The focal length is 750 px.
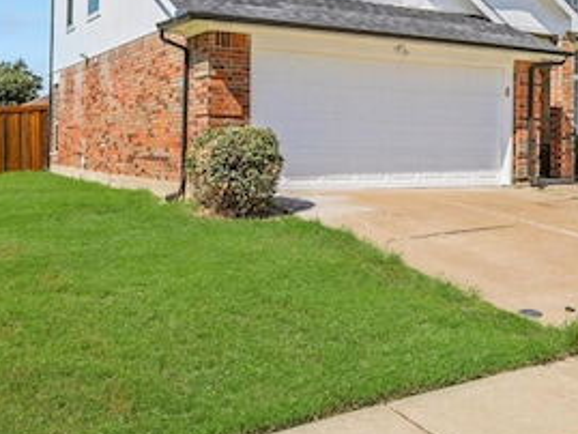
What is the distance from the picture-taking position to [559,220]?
10440 millimetres

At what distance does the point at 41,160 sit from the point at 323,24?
38.7ft

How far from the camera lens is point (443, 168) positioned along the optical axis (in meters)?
14.2

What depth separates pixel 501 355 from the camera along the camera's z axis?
17.1ft

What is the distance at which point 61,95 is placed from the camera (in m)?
20.6

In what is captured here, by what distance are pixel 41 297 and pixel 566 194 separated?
10059 millimetres

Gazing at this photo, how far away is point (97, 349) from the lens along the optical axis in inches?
221

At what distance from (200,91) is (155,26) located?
251 cm

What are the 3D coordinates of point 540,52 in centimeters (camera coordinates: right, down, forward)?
(500, -328, 1414)

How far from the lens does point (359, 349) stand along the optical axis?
5.45m

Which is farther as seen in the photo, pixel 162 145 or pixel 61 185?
pixel 61 185

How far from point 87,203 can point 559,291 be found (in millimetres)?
7983

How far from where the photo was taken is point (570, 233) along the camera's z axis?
949 centimetres

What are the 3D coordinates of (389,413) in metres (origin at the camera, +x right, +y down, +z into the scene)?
(0.61, 1.16, 4.52)

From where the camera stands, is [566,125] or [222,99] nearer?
[222,99]

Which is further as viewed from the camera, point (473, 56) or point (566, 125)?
point (566, 125)

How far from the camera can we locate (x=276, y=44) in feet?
40.5

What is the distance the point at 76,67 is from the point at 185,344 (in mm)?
14991

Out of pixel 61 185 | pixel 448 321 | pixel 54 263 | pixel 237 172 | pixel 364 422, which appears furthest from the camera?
pixel 61 185

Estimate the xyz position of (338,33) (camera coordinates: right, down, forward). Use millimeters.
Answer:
(827, -3070, 12326)

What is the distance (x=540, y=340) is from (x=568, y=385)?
0.76 metres

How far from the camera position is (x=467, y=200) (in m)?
12.2

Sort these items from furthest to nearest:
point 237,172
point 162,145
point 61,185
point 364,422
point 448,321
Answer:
point 61,185, point 162,145, point 237,172, point 448,321, point 364,422
